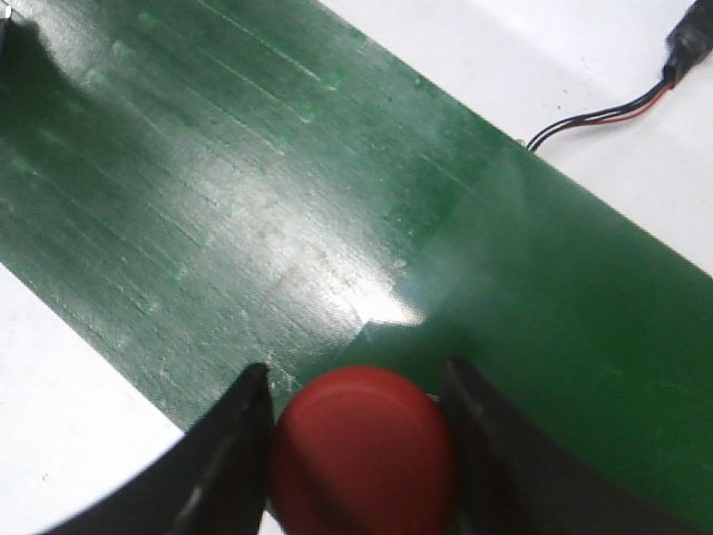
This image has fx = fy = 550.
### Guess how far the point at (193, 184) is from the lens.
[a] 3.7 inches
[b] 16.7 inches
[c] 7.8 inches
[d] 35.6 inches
c

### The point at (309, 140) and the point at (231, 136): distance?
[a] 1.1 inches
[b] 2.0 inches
a

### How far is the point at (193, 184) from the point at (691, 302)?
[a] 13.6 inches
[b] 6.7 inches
b

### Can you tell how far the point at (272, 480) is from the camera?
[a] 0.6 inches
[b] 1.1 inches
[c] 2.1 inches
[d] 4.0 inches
d

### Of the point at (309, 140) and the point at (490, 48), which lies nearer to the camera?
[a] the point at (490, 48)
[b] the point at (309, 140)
b

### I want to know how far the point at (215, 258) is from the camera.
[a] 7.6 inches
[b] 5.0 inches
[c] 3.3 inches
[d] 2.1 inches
a

